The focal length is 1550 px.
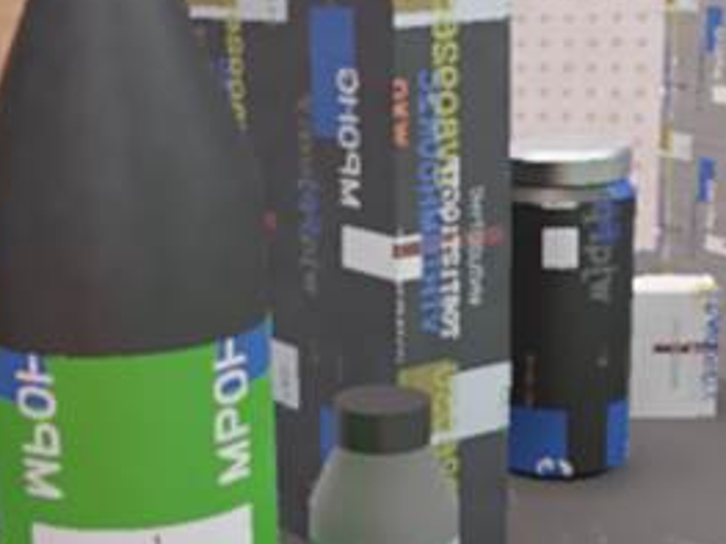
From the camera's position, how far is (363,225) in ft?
1.87

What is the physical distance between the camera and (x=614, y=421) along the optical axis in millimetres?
699

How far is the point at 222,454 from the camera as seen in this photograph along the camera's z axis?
0.38m

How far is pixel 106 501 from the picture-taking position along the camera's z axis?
36.8 centimetres

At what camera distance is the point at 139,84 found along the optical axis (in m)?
0.36

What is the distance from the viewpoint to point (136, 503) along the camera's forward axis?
0.37m
